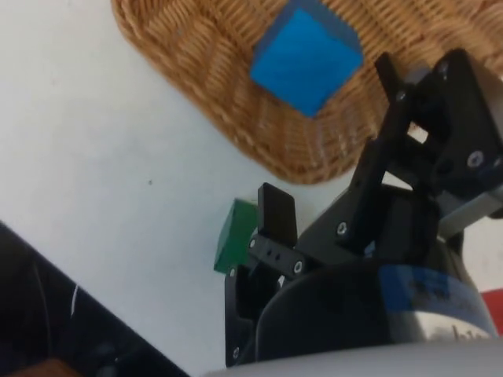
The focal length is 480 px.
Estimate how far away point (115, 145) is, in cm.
41.1
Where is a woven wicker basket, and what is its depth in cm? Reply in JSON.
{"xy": [200, 42], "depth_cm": 31.7}
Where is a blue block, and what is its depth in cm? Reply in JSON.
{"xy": [308, 54], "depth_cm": 27.7}
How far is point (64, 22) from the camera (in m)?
0.348
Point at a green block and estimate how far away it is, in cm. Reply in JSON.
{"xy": [240, 225], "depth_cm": 41.0}
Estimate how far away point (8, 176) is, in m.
0.441
